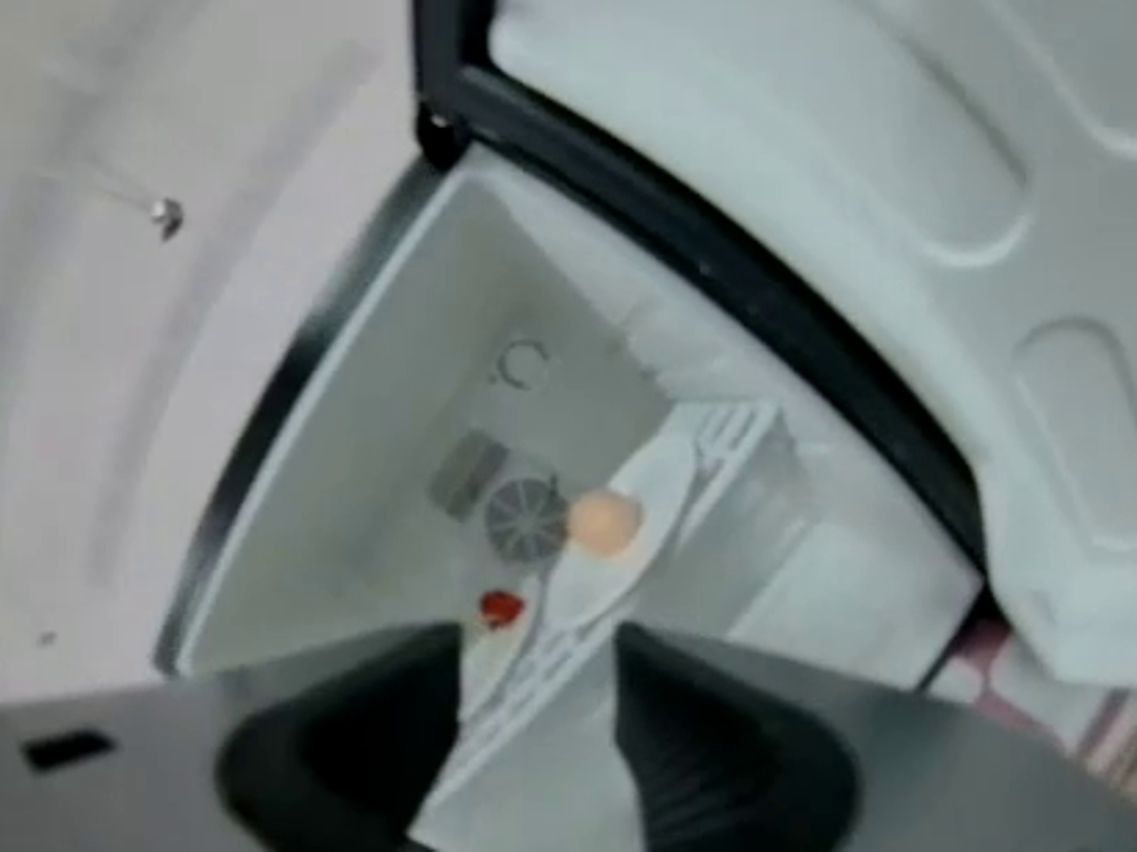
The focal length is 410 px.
Could you tell me the width of the egg? Tell me briefly.

Roughly 0.041 m.

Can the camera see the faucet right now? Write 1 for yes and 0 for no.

0

